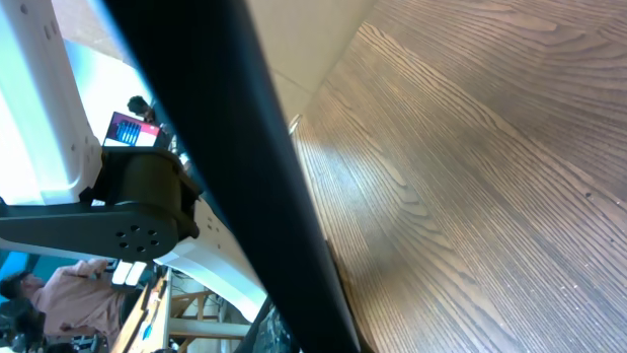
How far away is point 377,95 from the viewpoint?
660mm

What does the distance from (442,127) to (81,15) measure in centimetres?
74.3

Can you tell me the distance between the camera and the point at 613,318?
283 millimetres

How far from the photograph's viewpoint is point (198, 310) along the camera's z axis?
286.9 cm

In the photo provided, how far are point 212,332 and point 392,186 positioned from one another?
1.988m

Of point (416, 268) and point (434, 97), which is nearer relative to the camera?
point (416, 268)

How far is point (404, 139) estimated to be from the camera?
559mm

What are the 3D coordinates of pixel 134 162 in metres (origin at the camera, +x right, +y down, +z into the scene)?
(-0.157, -0.012, 0.286)

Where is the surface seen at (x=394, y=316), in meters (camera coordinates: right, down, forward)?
(0.115, 0.198, 0.464)

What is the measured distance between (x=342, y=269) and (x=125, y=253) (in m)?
0.386

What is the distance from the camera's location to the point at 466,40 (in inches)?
20.26

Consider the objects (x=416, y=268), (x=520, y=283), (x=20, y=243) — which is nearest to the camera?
(x=20, y=243)

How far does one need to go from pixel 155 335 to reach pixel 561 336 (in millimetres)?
1699

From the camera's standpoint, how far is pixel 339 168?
687mm

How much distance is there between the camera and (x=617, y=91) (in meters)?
0.331

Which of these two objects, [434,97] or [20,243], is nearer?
[20,243]

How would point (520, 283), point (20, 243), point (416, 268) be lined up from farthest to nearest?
point (416, 268) → point (520, 283) → point (20, 243)

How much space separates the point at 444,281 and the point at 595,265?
0.159 m

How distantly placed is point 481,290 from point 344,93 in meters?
0.516

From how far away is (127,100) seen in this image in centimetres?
336.7

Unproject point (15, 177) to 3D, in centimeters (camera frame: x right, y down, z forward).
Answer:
(-20.5, 0.0, 22.5)

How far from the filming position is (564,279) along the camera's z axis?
12.54 inches

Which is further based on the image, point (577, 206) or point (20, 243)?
point (577, 206)
